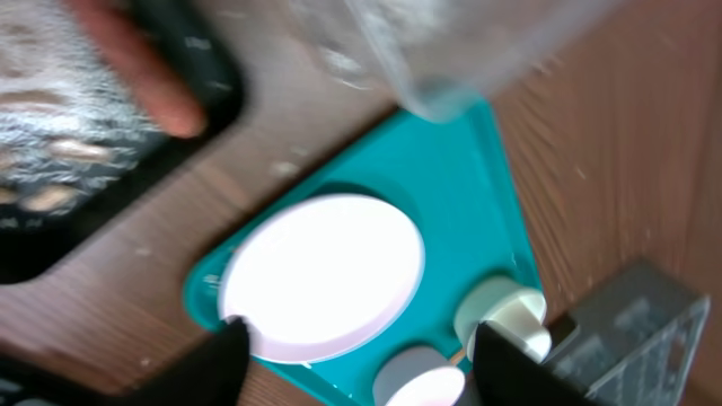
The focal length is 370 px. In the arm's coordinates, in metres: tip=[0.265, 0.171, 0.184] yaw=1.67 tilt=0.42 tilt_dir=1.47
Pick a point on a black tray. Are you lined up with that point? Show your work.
Black tray: pixel (174, 24)
Spot straight below the gripper: (246, 117)
Error right in the picture ≈ -0.032 m
Error up in the picture ≈ 0.059 m
Picture right, in the arm's axes = (cos(yaw), sin(yaw)) = (cos(1.67), sin(1.67)) = (-0.099, 0.995)
Picture up, in the arm's axes = (-sin(yaw), cos(yaw)) = (-0.995, -0.099)
Move = error right · picture right + error up · picture up = -0.032 · (-0.099, 0.995) + 0.059 · (-0.995, -0.099) = (-0.056, -0.038) m
Target = tip + move = (0.265, 0.171) + (-0.056, -0.038) = (0.209, 0.133) m
Distance to move = √((-0.056)² + (-0.038)²) = 0.068 m
Lined up (within 0.02 m)? 0.068 ≥ 0.02, so no
